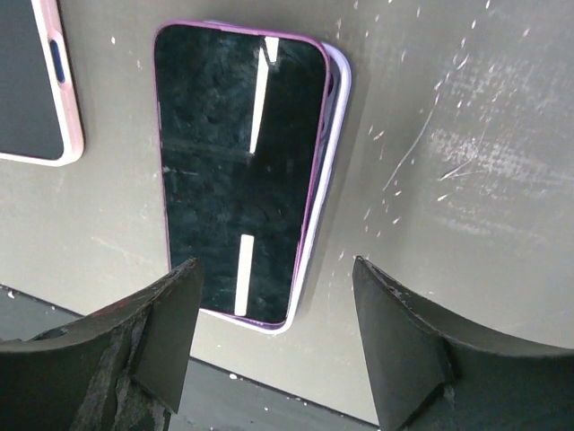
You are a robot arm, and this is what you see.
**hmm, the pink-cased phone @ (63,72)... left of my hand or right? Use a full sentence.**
The pink-cased phone @ (63,72) lies to the gripper's left.

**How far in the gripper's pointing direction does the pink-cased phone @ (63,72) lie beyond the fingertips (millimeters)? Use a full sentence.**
Projected onto the approach axis, the distance from the fingertips to the pink-cased phone @ (63,72) comes to 87 mm.

